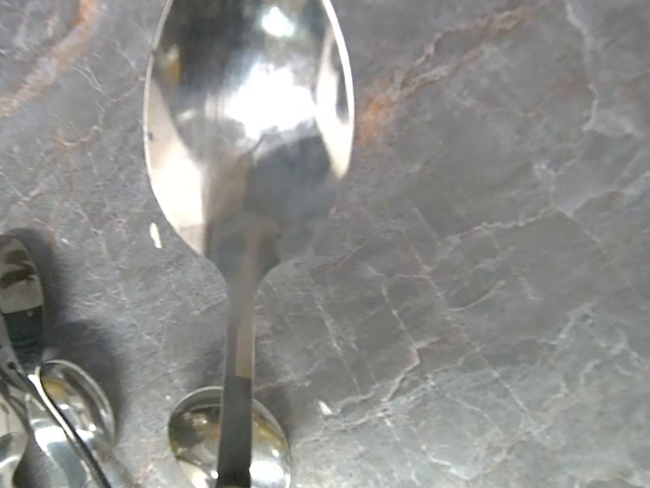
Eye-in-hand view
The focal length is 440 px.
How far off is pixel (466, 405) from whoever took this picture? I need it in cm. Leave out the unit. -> 15.3
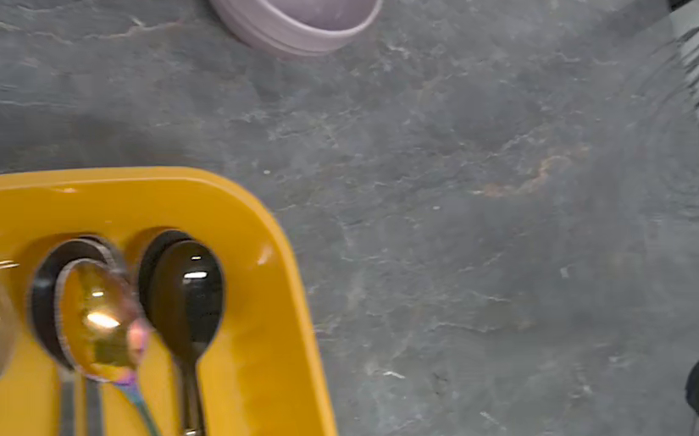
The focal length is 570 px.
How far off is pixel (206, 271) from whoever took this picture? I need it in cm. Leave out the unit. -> 27.5
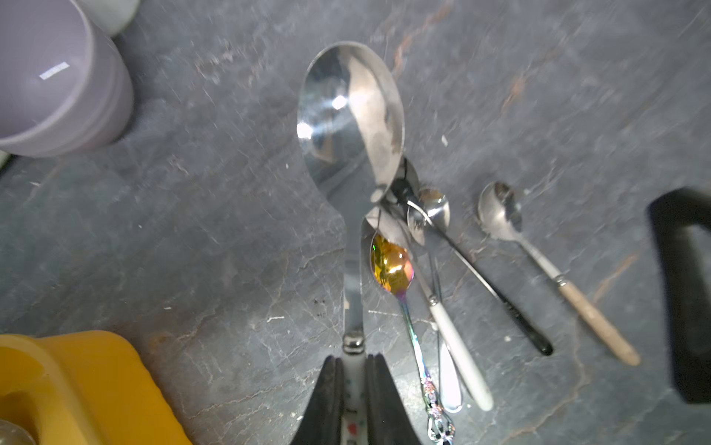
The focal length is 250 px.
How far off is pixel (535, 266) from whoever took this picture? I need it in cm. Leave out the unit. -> 21.1
